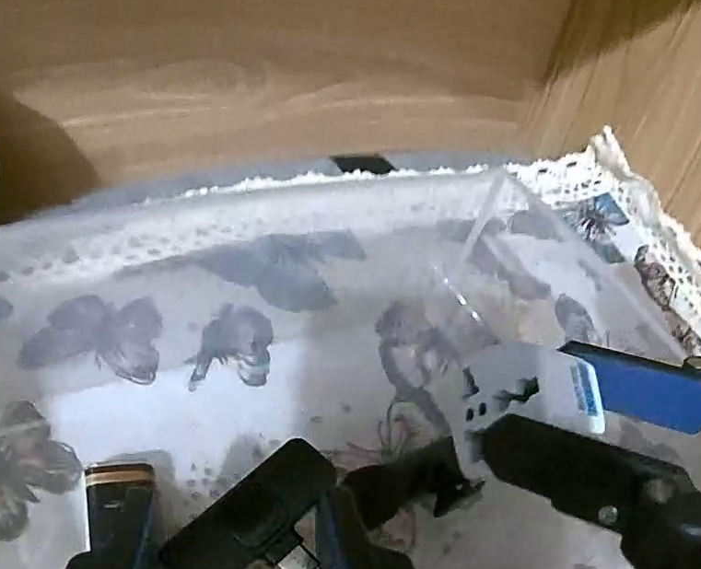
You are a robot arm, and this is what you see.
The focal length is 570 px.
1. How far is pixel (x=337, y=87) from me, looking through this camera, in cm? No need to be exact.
~35 cm
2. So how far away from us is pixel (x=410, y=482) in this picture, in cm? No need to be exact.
~18 cm
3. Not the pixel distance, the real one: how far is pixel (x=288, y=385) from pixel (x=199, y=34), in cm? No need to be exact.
~19 cm
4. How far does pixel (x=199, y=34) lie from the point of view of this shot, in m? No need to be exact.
~0.28 m
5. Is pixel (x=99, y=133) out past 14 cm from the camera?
yes
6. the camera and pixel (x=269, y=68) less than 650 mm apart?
yes
